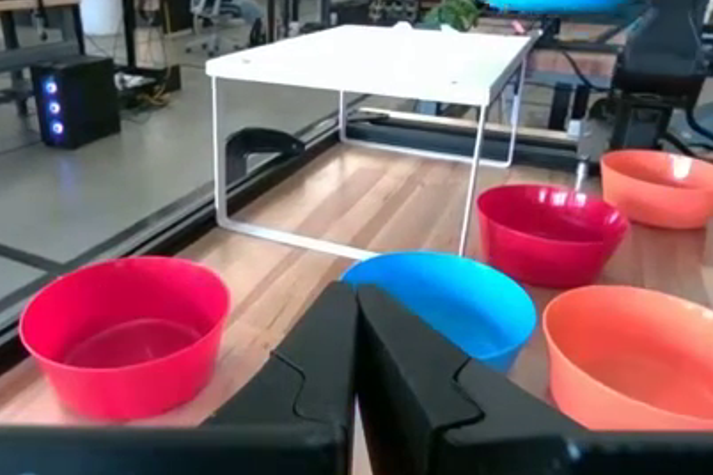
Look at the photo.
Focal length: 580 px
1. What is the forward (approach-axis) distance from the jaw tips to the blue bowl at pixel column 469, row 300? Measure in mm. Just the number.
247
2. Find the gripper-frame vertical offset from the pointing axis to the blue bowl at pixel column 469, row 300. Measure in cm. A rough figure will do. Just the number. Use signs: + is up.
-13
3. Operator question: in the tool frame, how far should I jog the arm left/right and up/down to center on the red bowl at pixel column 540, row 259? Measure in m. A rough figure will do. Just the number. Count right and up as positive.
(+0.16, -0.12)
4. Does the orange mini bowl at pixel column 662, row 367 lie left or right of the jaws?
right
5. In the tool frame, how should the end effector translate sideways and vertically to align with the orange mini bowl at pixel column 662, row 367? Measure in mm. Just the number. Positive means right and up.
(+204, -149)
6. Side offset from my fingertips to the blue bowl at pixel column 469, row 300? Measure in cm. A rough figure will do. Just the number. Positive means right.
+10
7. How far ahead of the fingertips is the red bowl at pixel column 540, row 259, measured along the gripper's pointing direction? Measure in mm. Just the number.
298
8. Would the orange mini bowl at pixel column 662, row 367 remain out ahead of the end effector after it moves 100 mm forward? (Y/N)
Y
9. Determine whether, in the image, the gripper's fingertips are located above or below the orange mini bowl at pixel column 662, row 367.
above
